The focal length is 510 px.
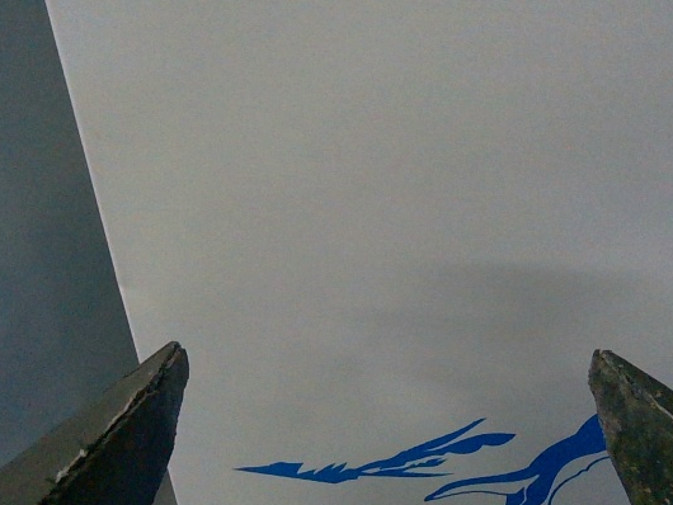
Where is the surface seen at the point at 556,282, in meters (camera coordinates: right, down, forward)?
(0.072, 0.010, 0.165)

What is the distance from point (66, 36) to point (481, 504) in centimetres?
23.8

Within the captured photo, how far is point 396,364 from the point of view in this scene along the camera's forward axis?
0.191m

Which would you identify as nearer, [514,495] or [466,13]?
[466,13]

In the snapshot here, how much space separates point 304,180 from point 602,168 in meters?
0.089

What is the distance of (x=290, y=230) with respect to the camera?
17.0cm

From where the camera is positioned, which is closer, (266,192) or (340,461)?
(266,192)

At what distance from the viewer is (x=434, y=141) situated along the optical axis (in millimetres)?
149

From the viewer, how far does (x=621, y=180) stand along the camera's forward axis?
14.8 cm

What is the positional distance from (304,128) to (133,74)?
5.3cm

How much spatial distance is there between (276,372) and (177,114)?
105 millimetres

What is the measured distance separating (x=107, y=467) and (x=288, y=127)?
10.8 centimetres

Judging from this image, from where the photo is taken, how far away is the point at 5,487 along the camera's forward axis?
0.205 ft

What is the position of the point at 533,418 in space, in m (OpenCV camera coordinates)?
(0.076, 0.064, 0.193)

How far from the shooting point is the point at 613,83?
136 millimetres

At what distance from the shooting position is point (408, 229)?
0.163 m

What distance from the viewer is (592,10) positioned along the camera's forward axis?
5.04 inches

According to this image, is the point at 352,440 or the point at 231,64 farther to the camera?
the point at 352,440

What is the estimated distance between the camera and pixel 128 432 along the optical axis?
0.252 ft

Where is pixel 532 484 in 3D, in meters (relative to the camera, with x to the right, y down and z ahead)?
(0.083, 0.098, 0.211)

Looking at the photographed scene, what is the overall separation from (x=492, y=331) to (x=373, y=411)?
62mm
